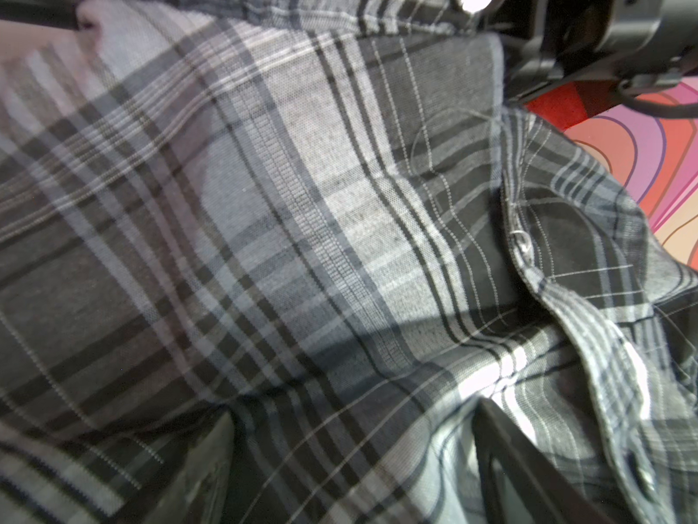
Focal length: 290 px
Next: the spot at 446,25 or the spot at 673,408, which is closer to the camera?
The spot at 446,25.

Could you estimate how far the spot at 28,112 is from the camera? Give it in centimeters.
7.0 cm.

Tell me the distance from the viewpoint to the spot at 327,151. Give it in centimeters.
8.3 cm.

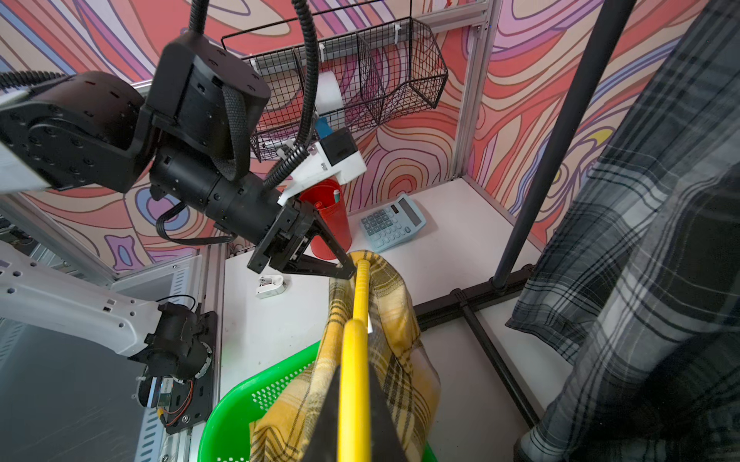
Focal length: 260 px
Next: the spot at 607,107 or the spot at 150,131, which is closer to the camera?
The spot at 150,131.

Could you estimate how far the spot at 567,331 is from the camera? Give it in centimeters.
41.2 cm.

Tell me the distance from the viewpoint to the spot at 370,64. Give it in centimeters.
54.5 cm.

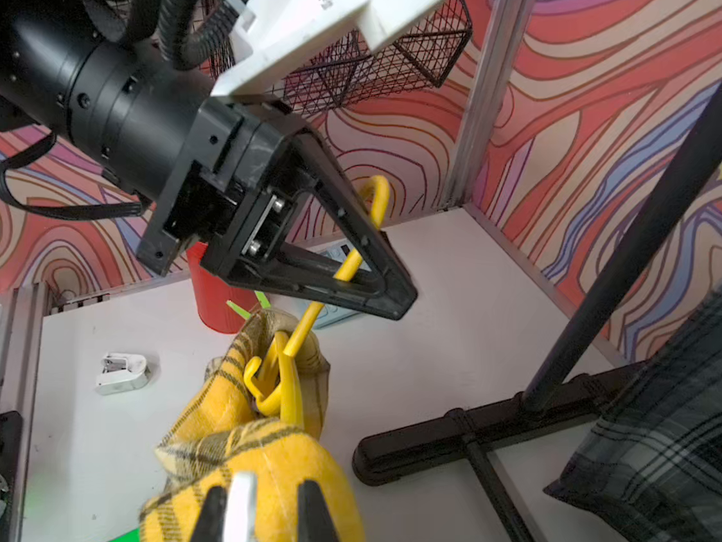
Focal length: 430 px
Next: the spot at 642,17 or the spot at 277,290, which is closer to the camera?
The spot at 277,290.

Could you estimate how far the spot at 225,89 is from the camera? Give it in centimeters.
15.6 cm.

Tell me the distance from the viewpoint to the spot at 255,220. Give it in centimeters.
17.0 cm.

